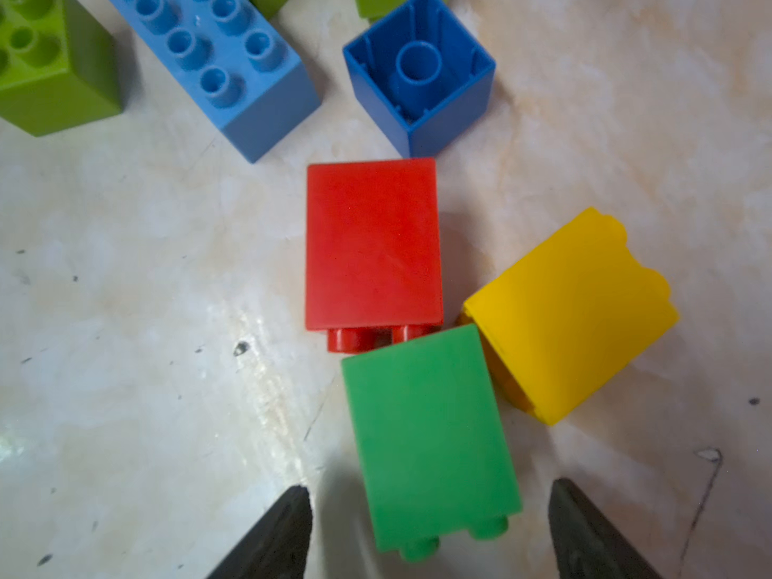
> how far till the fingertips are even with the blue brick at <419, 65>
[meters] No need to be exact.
0.06
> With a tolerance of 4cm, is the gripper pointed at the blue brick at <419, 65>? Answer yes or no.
no
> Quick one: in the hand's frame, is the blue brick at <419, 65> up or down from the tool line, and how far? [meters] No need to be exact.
up: 0.10
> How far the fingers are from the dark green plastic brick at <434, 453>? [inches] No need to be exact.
1
